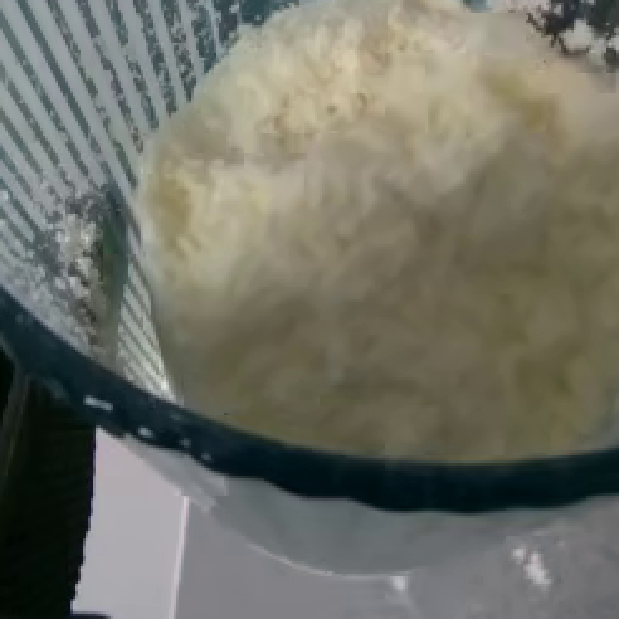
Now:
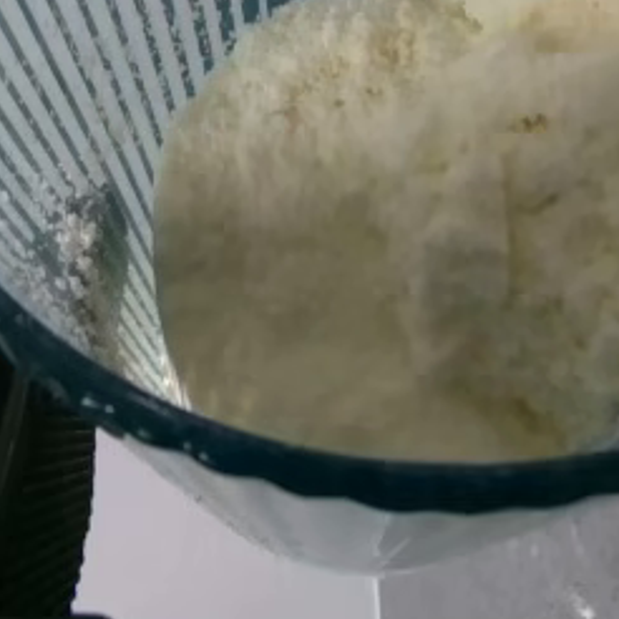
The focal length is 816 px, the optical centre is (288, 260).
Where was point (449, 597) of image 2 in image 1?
[260, 571]
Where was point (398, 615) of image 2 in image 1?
[202, 592]
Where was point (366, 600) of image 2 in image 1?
[170, 575]
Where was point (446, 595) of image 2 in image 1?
[258, 569]
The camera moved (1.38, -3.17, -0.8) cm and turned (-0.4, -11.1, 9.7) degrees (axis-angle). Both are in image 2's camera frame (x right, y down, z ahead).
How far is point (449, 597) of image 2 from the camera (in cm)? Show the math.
Match in image 1: (260, 571)
Lens distortion: small
Without the rotation = (260, 571) rotated by (0.4, 11.1, -9.7) degrees = (472, 557)
Parallax in y = 557 - 597 = -40 px
Pixels from centre = 557 - 260 = 297 px
Depth = (focal length * move down - pixels from centre * move ahead) / parallax = (816 * (-3.17) - 297 * (-0.8)) / (-40) = (-2586.72 - (-237.6)) / (-40) = -2349.12 / (-40) = 58.7 cm
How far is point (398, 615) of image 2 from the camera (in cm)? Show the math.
Match in image 1: (202, 592)
Lens distortion: small
Without the rotation = (202, 592) rotated by (0.4, 11.1, -9.7) degrees = (417, 583)
Parallax in y = 583 - 615 = -32 px
Pixels from centre = 583 - 260 = 323 px
Depth = (focal length * move down - pixels from centre * move ahead) / parallax = (816 * (-3.17) - 323 * (-0.8)) / (-32) = (-2586.72 - (-258.4)) / (-32) = -2328.32 / (-32) = 72.8 cm
